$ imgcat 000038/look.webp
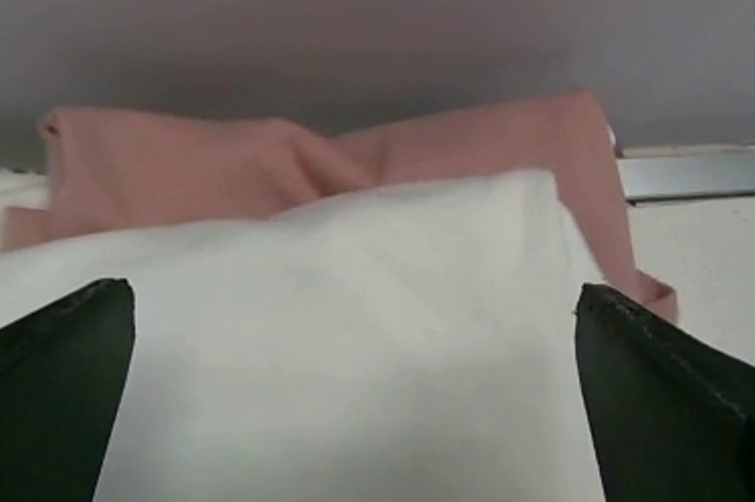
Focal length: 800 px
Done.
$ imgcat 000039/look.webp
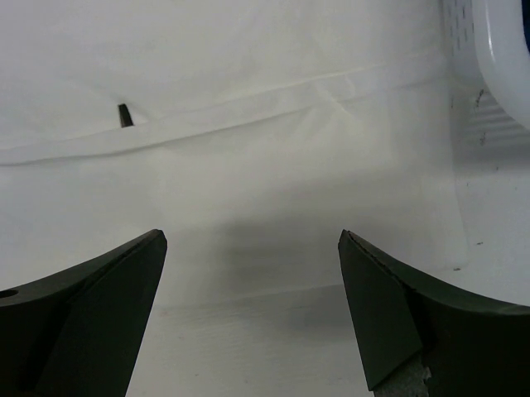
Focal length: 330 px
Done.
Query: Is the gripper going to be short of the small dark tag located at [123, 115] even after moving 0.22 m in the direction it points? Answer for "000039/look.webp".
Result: no
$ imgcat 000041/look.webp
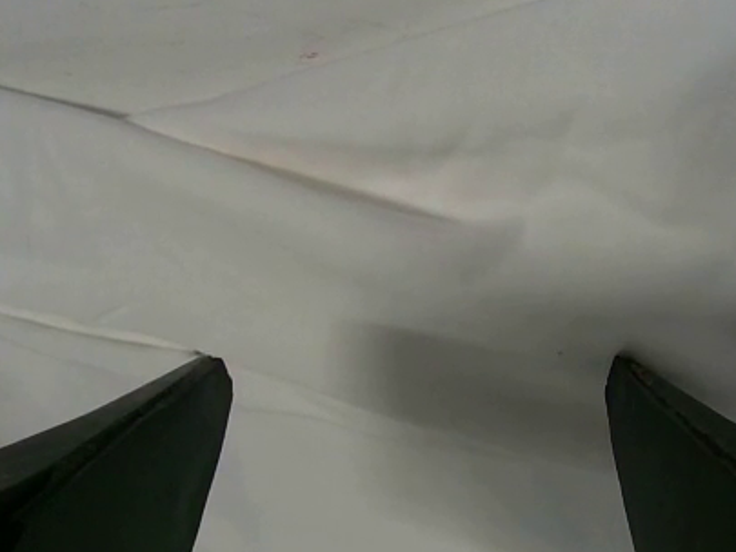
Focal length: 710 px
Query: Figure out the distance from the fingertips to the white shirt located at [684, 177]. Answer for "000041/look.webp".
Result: Measured at the fingertips, my distance to the white shirt located at [684, 177] is 0.067 m.
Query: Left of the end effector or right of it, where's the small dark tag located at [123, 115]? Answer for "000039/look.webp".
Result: The small dark tag located at [123, 115] lies to the gripper's left.
